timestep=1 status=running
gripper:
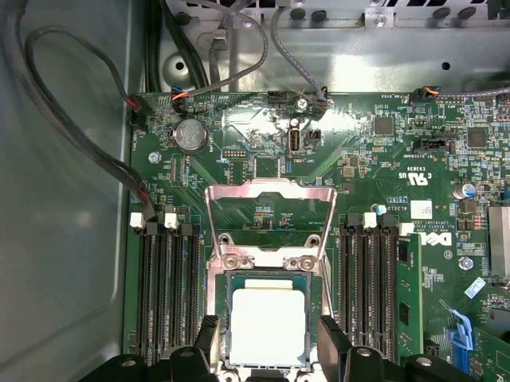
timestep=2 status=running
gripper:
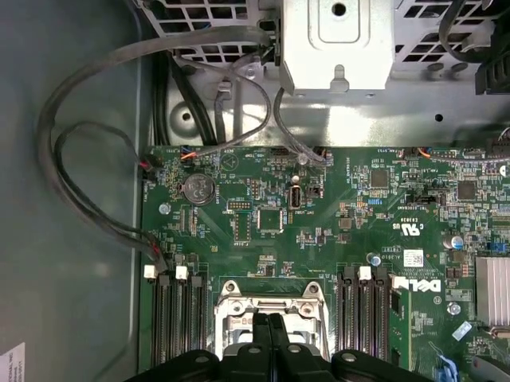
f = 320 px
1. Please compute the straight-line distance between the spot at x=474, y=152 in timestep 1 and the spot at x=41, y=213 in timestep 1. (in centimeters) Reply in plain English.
Roughly 23.8 centimetres in a straight line.
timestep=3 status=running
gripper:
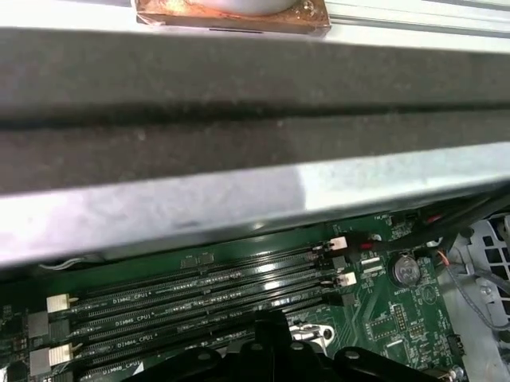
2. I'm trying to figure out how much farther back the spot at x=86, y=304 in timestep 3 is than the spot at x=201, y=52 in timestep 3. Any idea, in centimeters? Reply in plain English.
The spot at x=86, y=304 in timestep 3 is 11.9 centimetres farther back.
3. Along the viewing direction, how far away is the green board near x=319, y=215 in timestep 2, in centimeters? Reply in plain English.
21.4 centimetres or so.
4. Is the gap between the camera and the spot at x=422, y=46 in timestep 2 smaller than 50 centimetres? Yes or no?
Yes.
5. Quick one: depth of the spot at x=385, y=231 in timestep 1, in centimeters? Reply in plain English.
Approximately 18.1 centimetres.
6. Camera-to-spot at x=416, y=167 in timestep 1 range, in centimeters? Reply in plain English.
Looks like 19.7 centimetres.
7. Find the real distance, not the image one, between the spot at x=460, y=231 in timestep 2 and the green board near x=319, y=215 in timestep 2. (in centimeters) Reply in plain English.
About 9.5 centimetres, straight-line.
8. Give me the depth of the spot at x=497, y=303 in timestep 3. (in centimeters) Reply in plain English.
Around 24.4 centimetres.
